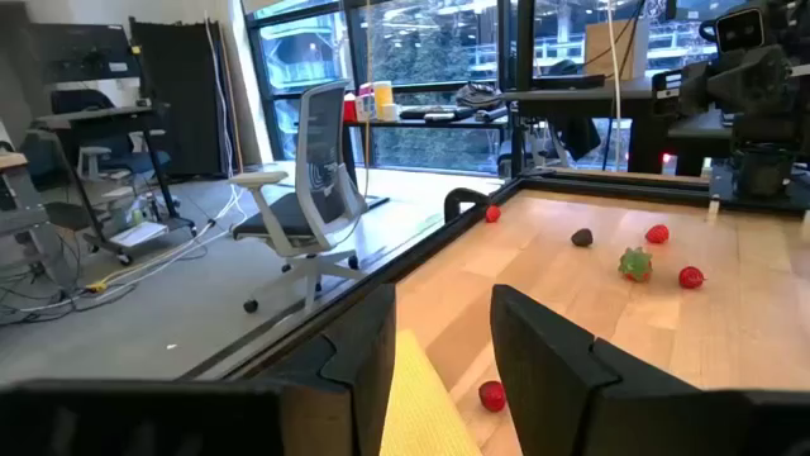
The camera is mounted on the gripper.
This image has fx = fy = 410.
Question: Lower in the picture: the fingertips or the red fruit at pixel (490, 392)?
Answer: The red fruit at pixel (490, 392).

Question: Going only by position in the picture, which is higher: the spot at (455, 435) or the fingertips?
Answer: The fingertips.

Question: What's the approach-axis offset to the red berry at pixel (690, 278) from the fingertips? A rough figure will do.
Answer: 300 millimetres.

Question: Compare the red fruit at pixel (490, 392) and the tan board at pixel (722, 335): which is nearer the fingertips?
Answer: The red fruit.

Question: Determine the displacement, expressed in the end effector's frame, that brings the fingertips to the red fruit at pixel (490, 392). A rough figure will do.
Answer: Right by 52 millimetres / down by 168 millimetres / forward by 157 millimetres.

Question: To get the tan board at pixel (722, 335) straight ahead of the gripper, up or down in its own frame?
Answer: Down.

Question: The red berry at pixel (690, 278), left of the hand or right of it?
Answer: Right.

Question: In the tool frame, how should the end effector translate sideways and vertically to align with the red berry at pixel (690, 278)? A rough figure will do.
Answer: Right by 294 millimetres / down by 142 millimetres.

